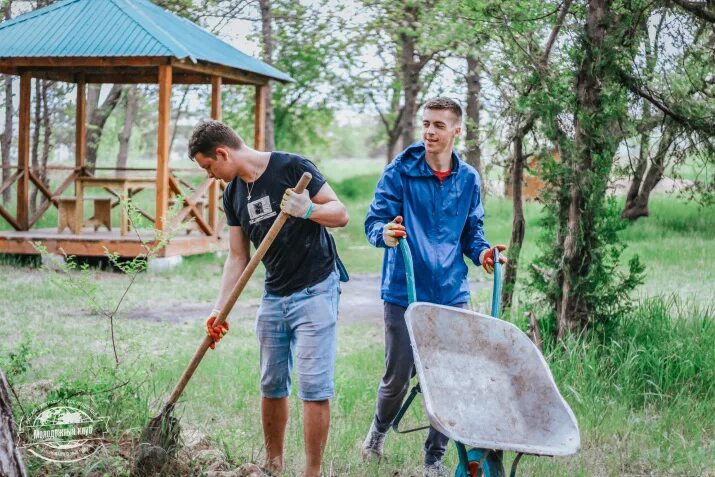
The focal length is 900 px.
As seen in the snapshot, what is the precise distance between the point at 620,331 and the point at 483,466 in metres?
3.18

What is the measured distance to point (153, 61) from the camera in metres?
12.0

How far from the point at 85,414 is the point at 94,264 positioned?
909cm

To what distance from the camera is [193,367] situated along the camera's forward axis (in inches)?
150

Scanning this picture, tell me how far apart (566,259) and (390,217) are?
2.26 metres

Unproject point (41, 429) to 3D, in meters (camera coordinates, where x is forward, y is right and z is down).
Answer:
(3.90, -1.36, 0.82)

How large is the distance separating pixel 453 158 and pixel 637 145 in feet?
10.5

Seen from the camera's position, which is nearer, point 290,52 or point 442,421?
point 442,421

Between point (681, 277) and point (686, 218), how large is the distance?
5199 millimetres

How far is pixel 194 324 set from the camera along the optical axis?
8734 millimetres

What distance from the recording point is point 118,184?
39.1 ft

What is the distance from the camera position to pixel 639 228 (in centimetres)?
1580

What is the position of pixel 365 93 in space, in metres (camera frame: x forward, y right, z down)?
(22.78, 0.20, -3.66)

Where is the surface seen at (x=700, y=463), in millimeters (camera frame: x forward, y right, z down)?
(4500, 1710, 1122)

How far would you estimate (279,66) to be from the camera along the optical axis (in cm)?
2106

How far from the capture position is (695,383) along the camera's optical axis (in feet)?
18.6

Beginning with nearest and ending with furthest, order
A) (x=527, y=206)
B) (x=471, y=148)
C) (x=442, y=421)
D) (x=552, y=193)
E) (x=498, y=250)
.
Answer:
(x=442, y=421) → (x=498, y=250) → (x=552, y=193) → (x=471, y=148) → (x=527, y=206)

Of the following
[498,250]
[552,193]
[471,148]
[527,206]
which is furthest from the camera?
[527,206]

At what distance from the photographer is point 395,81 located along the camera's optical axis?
21.7m

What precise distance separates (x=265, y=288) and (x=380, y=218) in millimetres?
632

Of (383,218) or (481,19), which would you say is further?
(481,19)

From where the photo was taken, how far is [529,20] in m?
6.15
